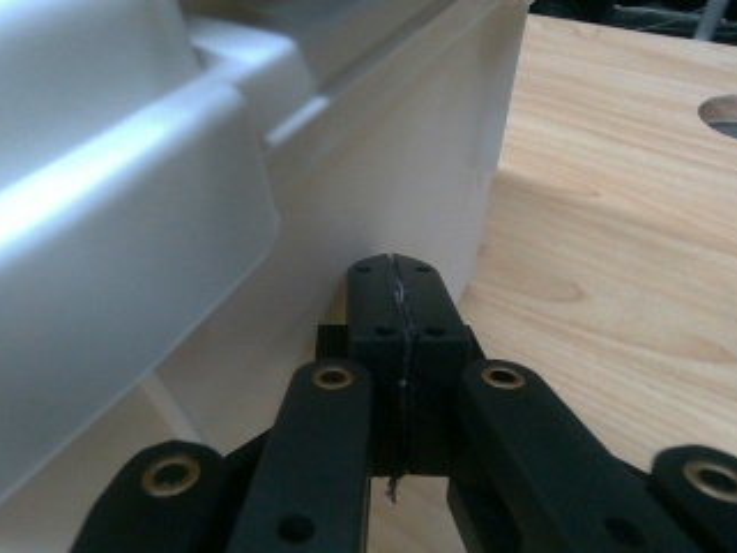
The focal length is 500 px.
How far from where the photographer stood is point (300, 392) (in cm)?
6.7

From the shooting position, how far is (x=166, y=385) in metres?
0.068

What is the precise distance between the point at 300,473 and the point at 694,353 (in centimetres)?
17.0

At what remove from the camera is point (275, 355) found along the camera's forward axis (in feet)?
0.288

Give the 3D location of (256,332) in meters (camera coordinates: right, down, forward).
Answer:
(-0.018, 0.009, 0.081)

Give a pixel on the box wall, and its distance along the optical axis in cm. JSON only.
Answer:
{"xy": [392, 162], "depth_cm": 9.9}

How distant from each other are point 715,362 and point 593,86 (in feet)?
0.639

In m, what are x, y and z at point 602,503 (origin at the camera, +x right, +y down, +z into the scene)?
(0.023, 0.023, 0.051)

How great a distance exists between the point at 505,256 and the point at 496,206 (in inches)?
1.30

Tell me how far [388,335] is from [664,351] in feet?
0.455

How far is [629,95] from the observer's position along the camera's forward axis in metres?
0.295

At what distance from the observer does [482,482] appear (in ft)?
0.233

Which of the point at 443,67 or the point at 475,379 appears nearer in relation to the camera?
the point at 475,379

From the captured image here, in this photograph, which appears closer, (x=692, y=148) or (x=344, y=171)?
(x=344, y=171)

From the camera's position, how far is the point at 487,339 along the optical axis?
0.601 ft

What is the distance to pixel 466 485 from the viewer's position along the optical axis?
7.6 cm

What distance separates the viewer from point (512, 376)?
2.86 inches

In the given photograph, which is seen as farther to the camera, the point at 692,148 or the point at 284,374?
the point at 692,148
